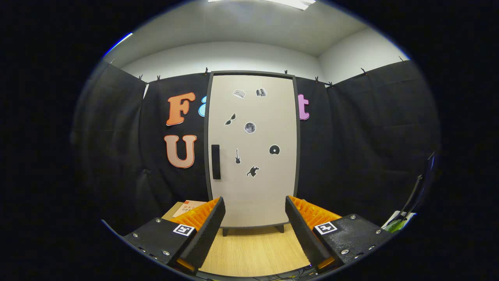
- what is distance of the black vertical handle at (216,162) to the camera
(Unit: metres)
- 0.439 metres
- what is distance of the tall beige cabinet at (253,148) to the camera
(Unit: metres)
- 0.460 metres
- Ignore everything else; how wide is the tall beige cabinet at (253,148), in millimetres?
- 362 millimetres
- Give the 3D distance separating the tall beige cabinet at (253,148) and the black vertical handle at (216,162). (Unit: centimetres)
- 14.5 centimetres
